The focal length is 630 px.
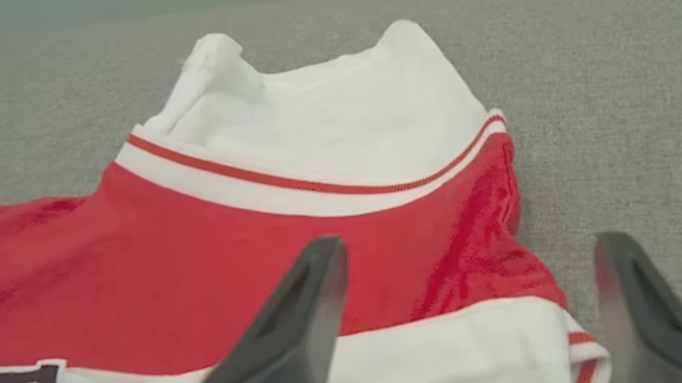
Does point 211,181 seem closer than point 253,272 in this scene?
No

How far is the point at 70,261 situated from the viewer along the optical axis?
0.232 metres

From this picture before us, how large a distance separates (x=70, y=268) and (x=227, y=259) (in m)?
0.058

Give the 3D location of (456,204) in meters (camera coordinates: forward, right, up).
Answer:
(0.185, 0.035, -0.004)

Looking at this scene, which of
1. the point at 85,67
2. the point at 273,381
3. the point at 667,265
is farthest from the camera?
the point at 85,67

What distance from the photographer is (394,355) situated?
6.17 inches

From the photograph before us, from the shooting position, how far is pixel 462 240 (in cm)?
17.8

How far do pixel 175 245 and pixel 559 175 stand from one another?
133 millimetres

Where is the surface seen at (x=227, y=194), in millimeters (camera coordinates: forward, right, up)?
(231, -38, -1)

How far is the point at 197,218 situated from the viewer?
0.229 metres

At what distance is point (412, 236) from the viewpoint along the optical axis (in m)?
0.191

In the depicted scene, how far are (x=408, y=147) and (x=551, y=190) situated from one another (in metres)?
0.055

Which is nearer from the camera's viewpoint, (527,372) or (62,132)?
(527,372)

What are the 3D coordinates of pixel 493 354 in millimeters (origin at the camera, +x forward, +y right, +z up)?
(147, 37, -40)

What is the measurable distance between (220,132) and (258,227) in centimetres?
5.5

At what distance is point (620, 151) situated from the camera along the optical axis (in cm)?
20.9

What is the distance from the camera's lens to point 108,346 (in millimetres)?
204

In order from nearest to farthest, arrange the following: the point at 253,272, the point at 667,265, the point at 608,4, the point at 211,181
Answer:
the point at 667,265
the point at 253,272
the point at 211,181
the point at 608,4

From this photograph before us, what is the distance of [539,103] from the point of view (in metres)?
0.242

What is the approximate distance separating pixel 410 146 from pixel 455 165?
26mm

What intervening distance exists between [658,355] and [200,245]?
0.562 ft

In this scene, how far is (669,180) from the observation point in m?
0.192

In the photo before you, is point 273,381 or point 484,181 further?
point 484,181
